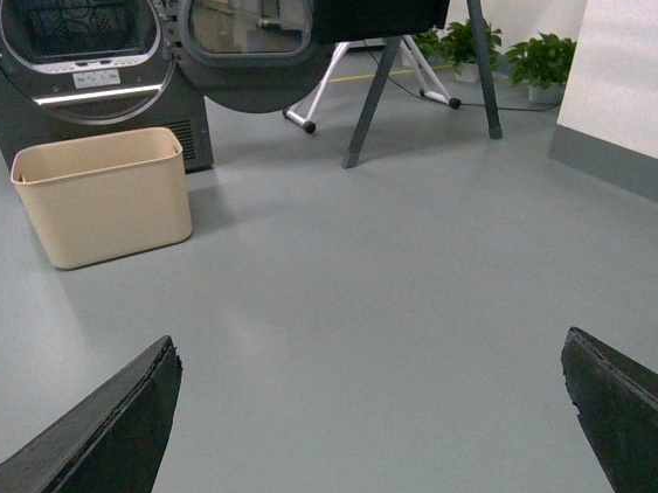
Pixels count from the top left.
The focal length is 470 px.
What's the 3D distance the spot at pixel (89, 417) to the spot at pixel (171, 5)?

The actual distance between the spot at pixel (89, 417) and the spot at pixel (171, 5) is close to 136.1 cm.

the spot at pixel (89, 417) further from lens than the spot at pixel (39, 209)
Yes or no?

No.

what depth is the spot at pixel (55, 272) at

The camera is separated from the spot at pixel (55, 272) by 109.5 cm.

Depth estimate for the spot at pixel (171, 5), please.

The range from the camera to the spot at pixel (171, 5) is 120.0 cm.

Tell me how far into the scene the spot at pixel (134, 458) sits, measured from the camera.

The depth of the spot at pixel (134, 458) is 8.1 cm.

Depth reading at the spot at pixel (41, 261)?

From the viewpoint of this photo, the spot at pixel (41, 261) is 113.2 cm away.

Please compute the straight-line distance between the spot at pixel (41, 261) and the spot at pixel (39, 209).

The distance separating the spot at pixel (41, 261) and the spot at pixel (39, 209) is roughly 20.8 cm.

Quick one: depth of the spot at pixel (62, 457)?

Along the camera's viewing axis, the spot at pixel (62, 457) is 6.6 cm out.

